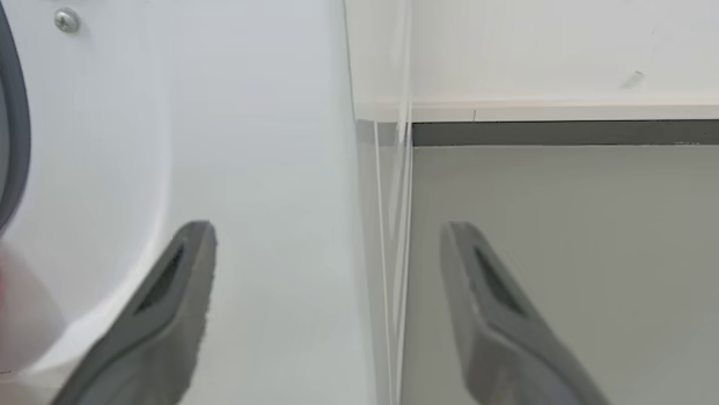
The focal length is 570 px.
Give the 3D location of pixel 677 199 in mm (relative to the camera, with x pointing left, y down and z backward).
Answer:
(-420, -4, -779)

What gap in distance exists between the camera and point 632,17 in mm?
755

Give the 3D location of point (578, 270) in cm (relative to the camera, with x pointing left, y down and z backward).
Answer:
(-26.1, 8.1, -70.0)

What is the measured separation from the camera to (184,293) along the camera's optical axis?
89 millimetres

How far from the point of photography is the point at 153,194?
0.775 feet

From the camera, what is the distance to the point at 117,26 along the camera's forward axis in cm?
19.7

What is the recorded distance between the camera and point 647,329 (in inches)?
24.71

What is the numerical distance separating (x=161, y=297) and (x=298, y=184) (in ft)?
0.416

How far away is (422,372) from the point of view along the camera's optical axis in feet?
1.999

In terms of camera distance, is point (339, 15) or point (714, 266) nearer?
point (339, 15)

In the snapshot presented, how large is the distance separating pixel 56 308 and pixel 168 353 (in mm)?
282

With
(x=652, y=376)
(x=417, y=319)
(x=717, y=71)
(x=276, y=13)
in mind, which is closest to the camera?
(x=276, y=13)

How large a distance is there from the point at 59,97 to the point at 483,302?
20.3 cm

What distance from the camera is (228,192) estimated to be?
0.719 ft

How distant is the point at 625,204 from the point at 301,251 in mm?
662

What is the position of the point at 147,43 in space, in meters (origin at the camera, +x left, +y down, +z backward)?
(0.070, -0.053, -0.183)

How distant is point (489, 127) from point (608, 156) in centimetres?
17.6

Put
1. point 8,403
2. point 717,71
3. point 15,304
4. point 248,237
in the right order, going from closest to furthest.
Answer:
1. point 248,237
2. point 15,304
3. point 8,403
4. point 717,71

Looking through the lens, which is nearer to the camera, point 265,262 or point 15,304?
point 265,262

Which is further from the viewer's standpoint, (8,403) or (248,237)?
(8,403)

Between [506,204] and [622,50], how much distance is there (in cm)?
25.5

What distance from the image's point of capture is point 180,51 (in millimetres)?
181

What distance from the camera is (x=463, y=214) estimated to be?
79.6 centimetres
